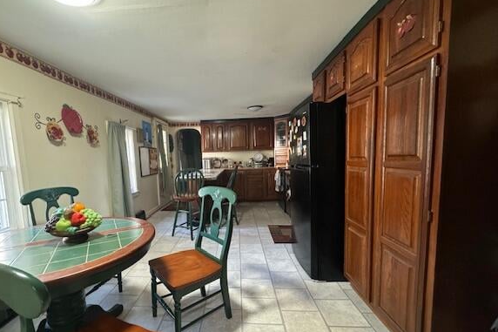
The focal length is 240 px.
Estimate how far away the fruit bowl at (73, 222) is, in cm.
132.8
